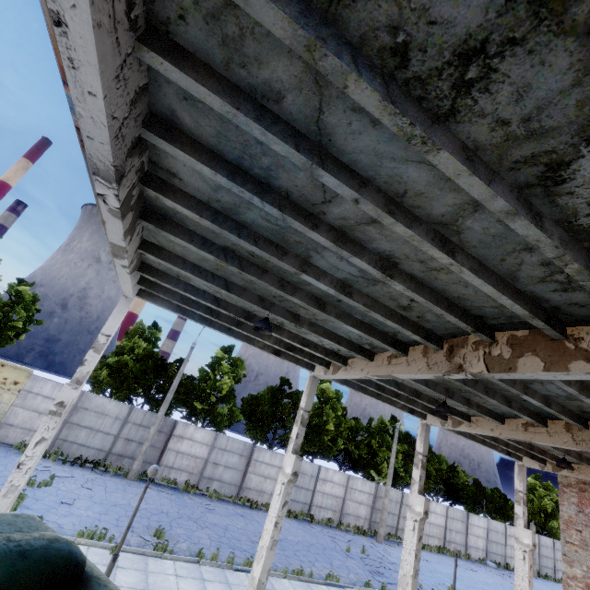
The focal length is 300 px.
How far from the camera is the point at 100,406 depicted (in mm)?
18688

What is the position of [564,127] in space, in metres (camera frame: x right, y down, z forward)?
(2.12, -1.31, 2.32)

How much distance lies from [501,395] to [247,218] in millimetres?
8802

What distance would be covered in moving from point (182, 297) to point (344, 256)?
583 centimetres

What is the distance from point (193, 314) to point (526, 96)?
9.37 metres

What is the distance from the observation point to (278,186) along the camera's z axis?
414 centimetres

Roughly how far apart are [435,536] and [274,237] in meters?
34.9

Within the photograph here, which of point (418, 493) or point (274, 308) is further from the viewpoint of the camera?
point (418, 493)

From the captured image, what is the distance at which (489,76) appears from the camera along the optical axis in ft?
7.19

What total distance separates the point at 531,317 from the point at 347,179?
355cm

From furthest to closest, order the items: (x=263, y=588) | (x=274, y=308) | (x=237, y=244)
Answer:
(x=263, y=588)
(x=274, y=308)
(x=237, y=244)

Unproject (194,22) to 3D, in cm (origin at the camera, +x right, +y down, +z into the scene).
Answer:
(-87, -236, 256)

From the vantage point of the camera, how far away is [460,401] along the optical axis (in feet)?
31.5

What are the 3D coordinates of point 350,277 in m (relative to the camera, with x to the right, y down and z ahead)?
(1.06, -0.34, 5.61)

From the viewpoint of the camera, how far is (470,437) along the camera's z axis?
14.0 metres

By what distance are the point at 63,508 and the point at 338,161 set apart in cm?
1663

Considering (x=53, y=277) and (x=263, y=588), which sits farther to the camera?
(x=53, y=277)

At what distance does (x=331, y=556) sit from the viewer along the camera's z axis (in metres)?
16.8

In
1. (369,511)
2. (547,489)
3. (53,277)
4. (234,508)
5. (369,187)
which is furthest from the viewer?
(53,277)

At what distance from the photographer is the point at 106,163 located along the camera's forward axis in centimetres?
339

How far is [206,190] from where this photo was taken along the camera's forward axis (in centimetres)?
466

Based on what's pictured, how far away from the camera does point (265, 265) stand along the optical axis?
20.0 ft

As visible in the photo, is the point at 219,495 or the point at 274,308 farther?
the point at 219,495
